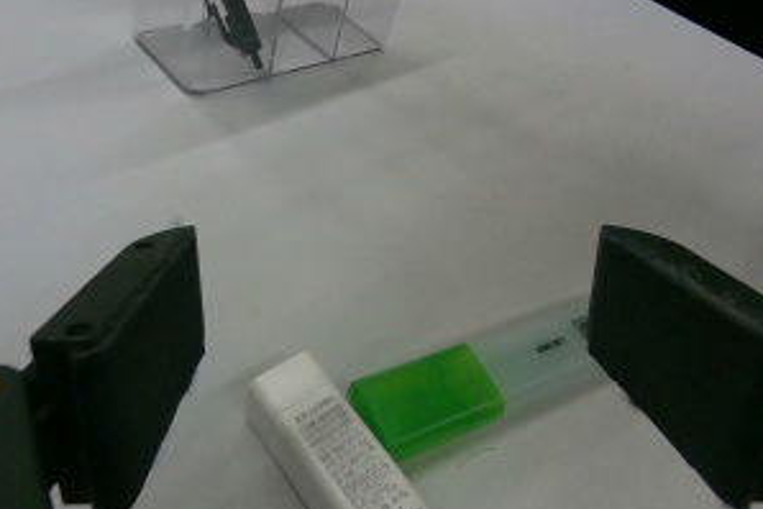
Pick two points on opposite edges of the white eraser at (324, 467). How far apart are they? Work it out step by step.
Physical size ≈ 2.4 cm
Edges: (295, 490), (371, 433)
Size in pixels = √((371 - 295)² + (490 - 433)²) = 95 px
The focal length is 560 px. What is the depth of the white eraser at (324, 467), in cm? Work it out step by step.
Distance = focal length · physical size / size in pixels = 560 · 2.4 / 95 = 14.1 cm
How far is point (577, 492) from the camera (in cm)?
16.2
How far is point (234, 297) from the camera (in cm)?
18.2
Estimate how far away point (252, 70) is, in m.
0.263
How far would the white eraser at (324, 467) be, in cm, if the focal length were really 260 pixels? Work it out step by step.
Distance = focal length · physical size / size in pixels = 260 · 2.4 / 95 = 6.6 cm
